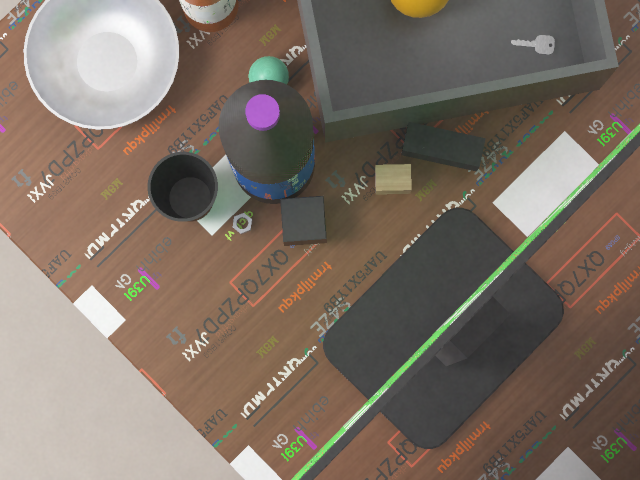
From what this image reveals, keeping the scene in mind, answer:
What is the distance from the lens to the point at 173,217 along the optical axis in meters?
1.68

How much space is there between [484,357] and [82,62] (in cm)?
53.3

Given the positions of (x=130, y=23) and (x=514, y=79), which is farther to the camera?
(x=130, y=23)

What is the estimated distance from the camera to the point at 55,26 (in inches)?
69.81

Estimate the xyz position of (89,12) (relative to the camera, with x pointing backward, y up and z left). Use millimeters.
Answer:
(-1782, 244, 248)

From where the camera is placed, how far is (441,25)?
1787mm

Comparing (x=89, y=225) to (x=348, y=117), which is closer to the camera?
(x=348, y=117)

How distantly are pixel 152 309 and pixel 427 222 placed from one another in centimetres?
30.7

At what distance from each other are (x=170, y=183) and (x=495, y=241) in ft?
1.15

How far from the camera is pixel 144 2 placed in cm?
176.5

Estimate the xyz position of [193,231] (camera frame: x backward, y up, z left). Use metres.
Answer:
(-1.769, 0.009, 0.135)

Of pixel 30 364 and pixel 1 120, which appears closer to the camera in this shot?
pixel 1 120

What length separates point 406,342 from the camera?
5.727ft

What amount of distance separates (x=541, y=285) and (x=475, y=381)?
12.3 cm

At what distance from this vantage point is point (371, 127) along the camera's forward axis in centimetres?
173.8

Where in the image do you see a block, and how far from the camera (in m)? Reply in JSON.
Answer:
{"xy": [393, 179], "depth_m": 1.744}

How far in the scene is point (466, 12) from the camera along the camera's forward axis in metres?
1.79

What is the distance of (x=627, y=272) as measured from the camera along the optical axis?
5.781 feet
